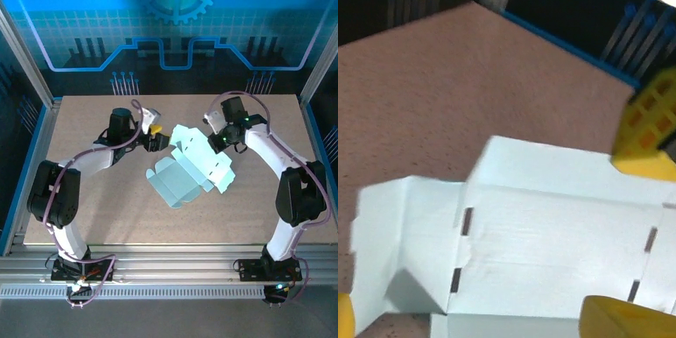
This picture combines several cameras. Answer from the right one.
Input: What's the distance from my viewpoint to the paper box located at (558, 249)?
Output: 9.8 inches
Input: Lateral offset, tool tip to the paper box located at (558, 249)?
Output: Right: 2.6 inches
